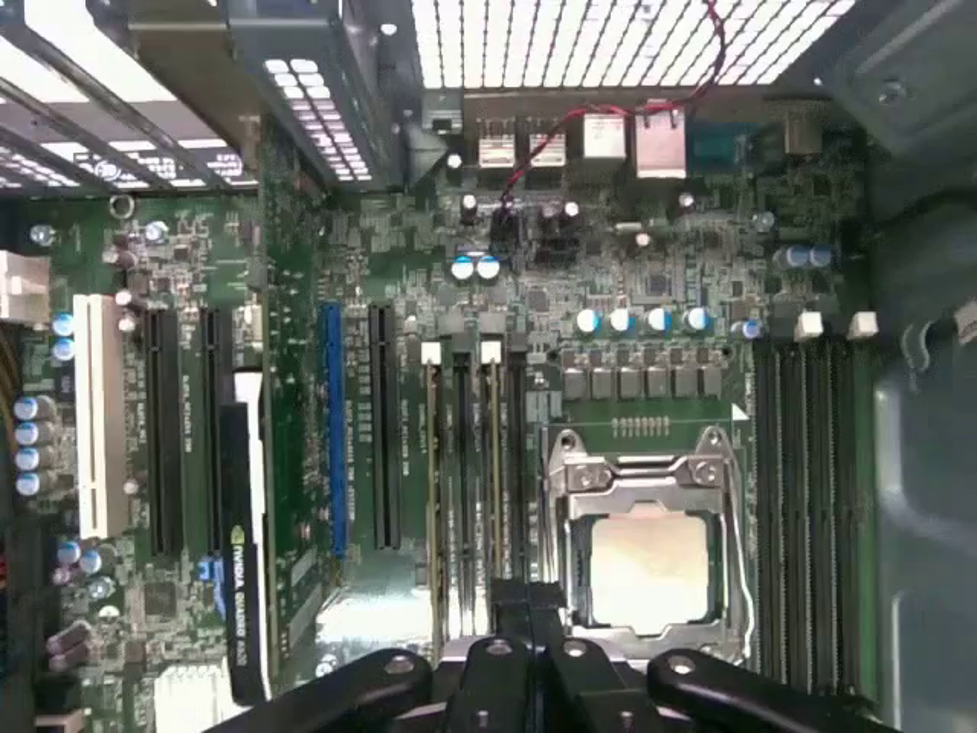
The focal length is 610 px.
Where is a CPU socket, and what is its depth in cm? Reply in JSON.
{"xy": [651, 535], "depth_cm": 22.2}
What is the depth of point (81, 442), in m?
0.208
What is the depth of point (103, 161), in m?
0.190
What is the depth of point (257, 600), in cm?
15.6
